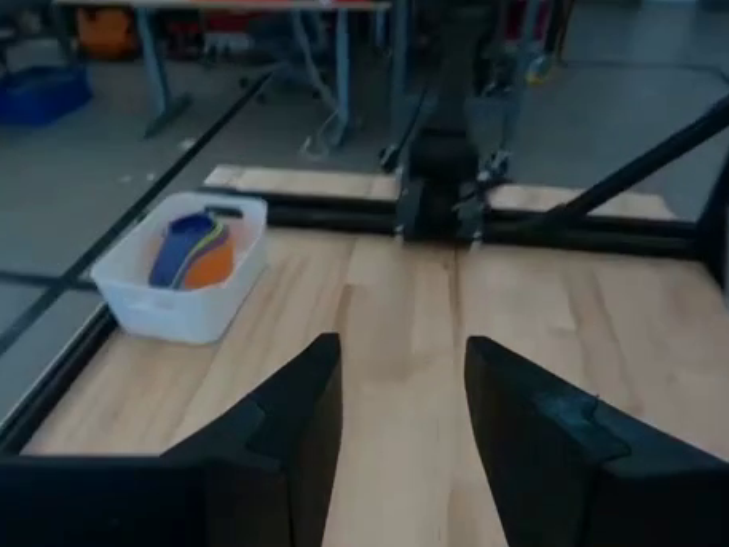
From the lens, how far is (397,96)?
3.035 metres

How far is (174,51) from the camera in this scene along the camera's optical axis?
4312 mm

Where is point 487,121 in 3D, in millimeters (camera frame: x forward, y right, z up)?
(3202, 763, 941)

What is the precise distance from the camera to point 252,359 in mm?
555

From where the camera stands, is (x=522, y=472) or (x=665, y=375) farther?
(x=665, y=375)

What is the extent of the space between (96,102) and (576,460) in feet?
14.172

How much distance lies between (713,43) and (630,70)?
1.451 metres

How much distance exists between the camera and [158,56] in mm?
3285

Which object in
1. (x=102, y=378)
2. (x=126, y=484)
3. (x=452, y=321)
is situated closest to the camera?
(x=126, y=484)

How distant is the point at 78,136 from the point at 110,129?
0.628 feet

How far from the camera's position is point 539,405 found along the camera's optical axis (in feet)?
0.244

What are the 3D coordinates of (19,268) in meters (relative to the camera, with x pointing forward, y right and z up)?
(2.145, -1.437, 0.020)

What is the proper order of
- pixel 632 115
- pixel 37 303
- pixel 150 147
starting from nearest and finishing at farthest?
1. pixel 37 303
2. pixel 150 147
3. pixel 632 115

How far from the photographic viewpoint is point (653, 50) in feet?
15.426

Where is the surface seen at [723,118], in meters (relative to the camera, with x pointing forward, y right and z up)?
(0.591, 0.416, 0.180)

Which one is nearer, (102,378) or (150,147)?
(102,378)

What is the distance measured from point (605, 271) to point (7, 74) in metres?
4.275

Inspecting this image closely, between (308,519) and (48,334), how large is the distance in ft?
6.847

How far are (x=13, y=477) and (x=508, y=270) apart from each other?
68.1 centimetres

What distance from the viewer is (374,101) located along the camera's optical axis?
3.650m

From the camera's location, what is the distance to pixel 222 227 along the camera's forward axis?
633 mm

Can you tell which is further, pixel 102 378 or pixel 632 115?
pixel 632 115

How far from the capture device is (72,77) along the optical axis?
11.680 feet
